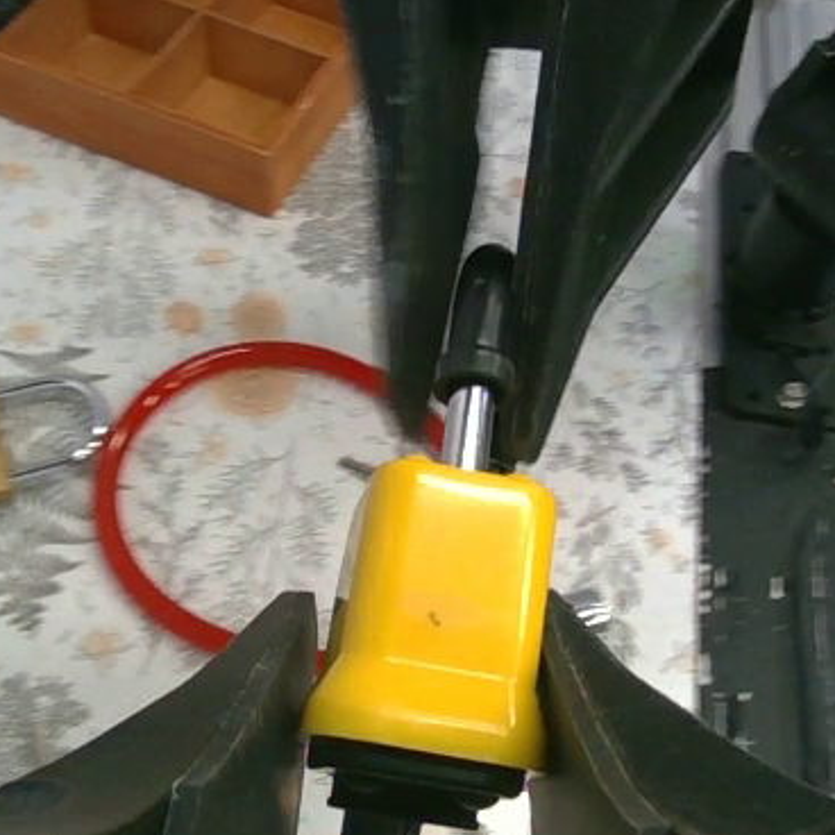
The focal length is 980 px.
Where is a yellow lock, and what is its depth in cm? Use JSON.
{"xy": [423, 690], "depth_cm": 10.4}
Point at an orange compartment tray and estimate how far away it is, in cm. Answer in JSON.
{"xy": [175, 62], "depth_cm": 56.2}
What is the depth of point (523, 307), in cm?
13.1
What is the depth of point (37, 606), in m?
0.432
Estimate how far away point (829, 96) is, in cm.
44.8
